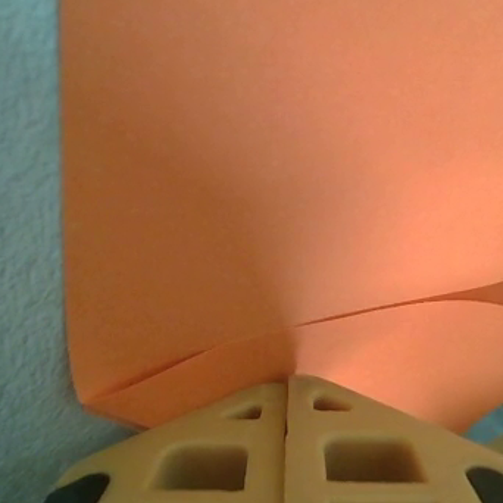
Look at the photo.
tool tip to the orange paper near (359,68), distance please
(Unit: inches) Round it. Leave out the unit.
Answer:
2
